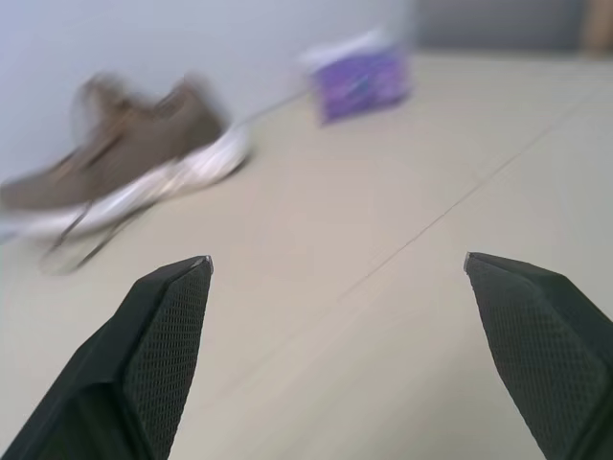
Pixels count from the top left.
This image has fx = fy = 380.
[request] How far is the point at (71, 248) from me, looking through this camera?
[reply] The camera is separated from the point at (71, 248) by 407 millimeters.
[request] How far is the point at (174, 136) from me, looking through this camera?
[reply] The camera is separated from the point at (174, 136) by 423 millimeters.
[request] How far is the point at (58, 158) from me, looking through this camera?
[reply] The camera is separated from the point at (58, 158) by 460 millimeters.
[request] How far is the point at (538, 313) from me, looking through this camera?
[reply] The camera is separated from the point at (538, 313) by 71 millimeters.
[request] How far is the point at (445, 234) from me, looking through this camera?
[reply] The camera is separated from the point at (445, 234) by 291 millimeters.
[request] How far is the point at (102, 106) from me, looking through this camera?
[reply] The camera is separated from the point at (102, 106) by 394 millimeters.
